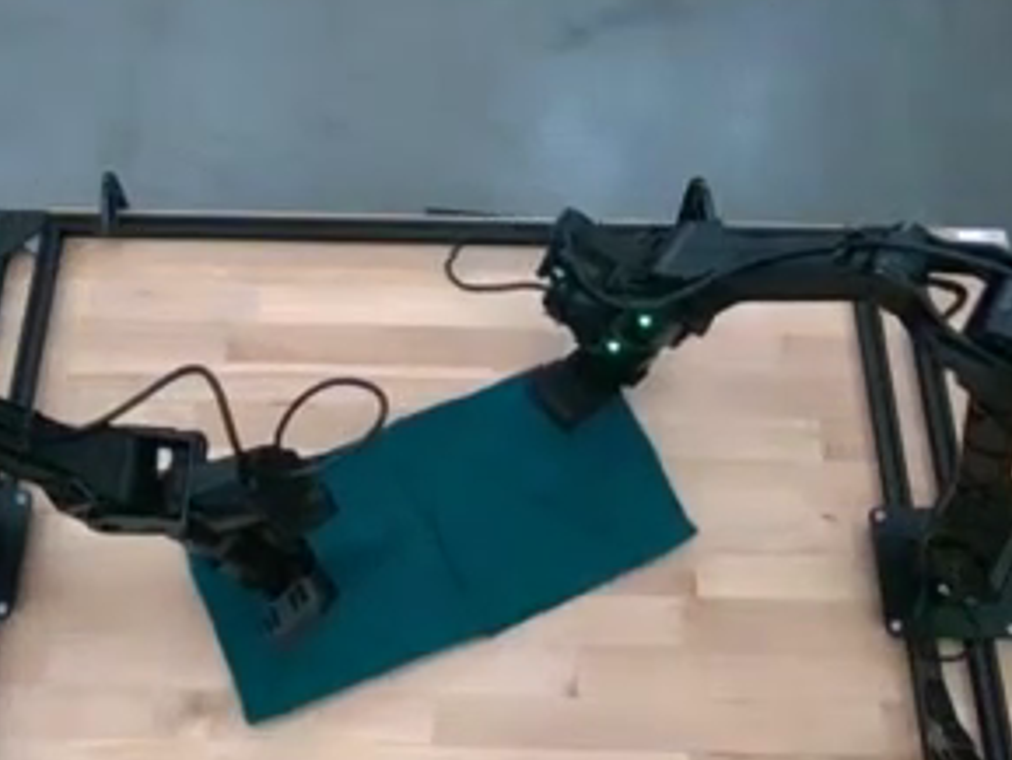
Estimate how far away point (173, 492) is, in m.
0.835
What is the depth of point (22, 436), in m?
0.768
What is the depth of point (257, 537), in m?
0.913
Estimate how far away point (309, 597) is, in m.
0.884
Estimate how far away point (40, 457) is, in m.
0.775
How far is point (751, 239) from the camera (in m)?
0.847
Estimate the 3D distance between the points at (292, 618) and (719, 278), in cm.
42.4
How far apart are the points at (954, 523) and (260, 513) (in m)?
0.559
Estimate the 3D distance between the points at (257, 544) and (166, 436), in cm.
12.4
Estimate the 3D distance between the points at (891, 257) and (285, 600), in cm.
51.5
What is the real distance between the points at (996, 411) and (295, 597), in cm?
53.7
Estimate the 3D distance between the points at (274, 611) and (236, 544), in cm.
6.2
